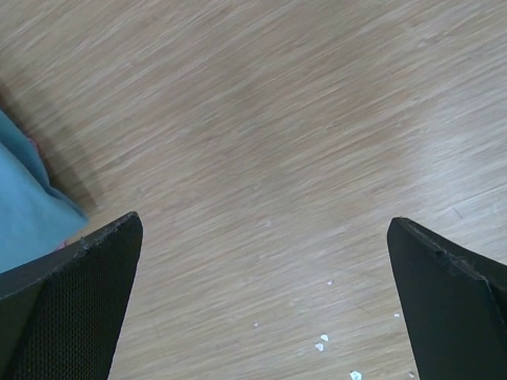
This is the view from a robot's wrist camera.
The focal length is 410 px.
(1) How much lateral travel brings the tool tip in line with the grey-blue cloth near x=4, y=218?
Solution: 22.4 cm to the left, approximately.
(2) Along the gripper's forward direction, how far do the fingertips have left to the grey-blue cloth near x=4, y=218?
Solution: About 11.0 cm.
